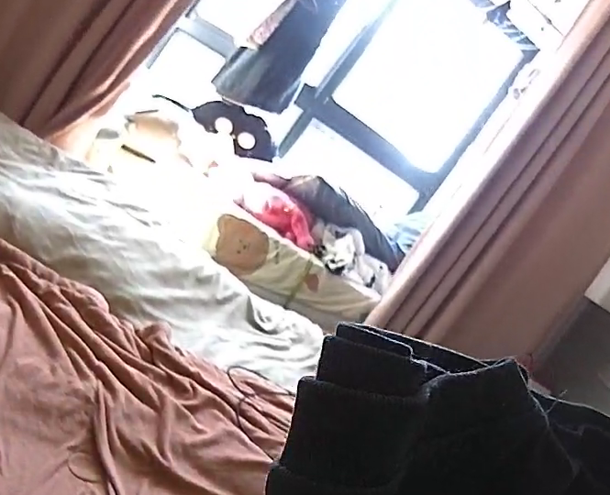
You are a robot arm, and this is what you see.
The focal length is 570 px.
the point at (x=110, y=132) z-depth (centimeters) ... 157
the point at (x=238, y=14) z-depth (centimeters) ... 206
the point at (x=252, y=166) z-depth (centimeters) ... 209
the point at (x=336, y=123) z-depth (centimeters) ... 256
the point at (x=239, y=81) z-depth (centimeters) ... 194
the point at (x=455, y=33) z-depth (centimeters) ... 252
